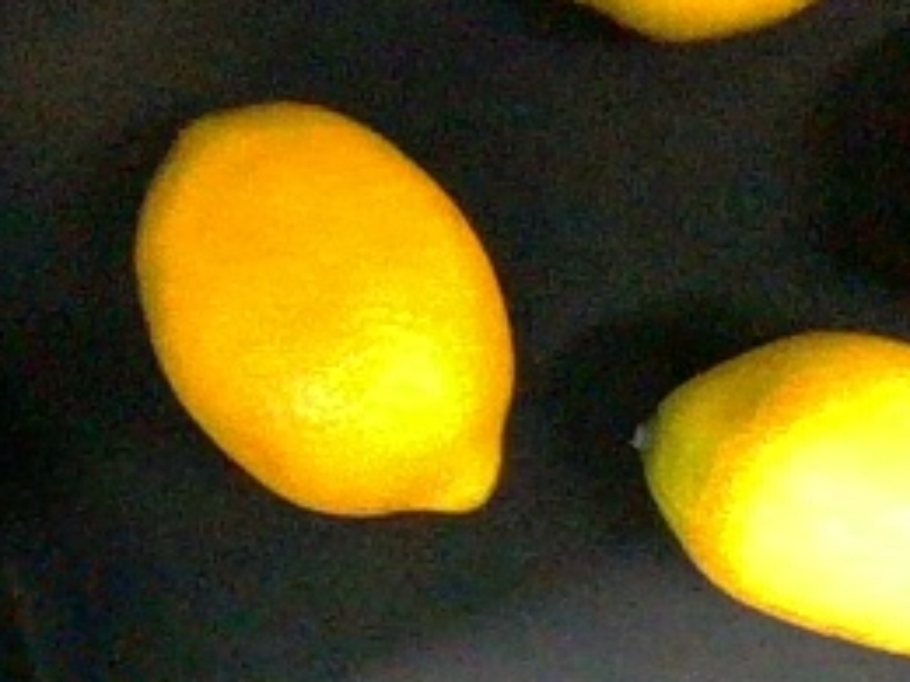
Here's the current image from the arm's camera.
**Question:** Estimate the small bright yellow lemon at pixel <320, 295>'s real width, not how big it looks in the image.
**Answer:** About 64 millimeters

